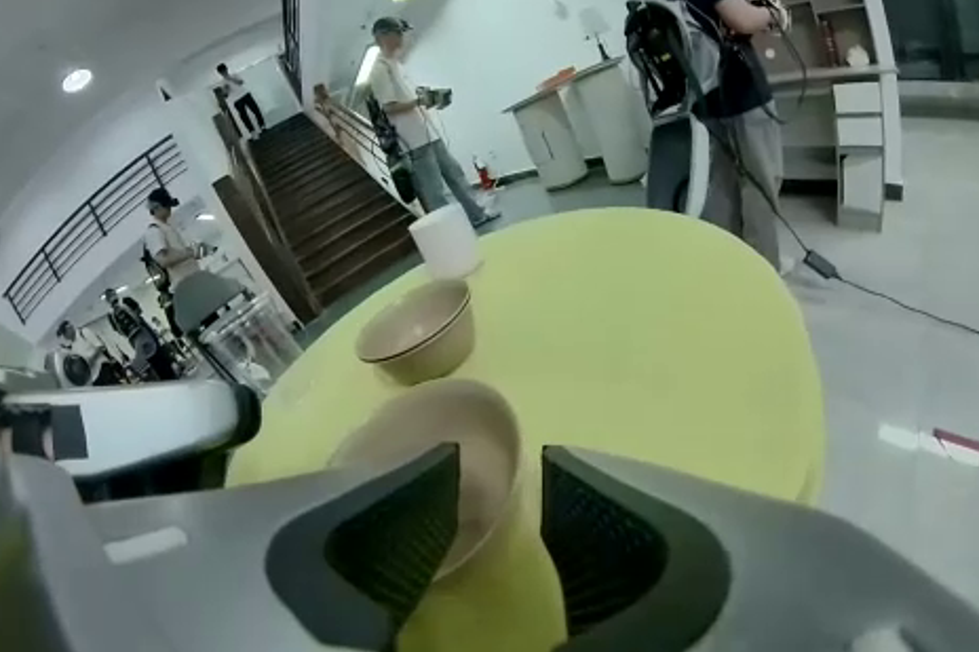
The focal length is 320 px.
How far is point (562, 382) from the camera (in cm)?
21.7
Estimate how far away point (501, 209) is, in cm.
271.7
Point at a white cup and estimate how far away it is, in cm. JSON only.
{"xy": [442, 241], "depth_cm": 43.6}
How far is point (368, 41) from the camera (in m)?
3.412
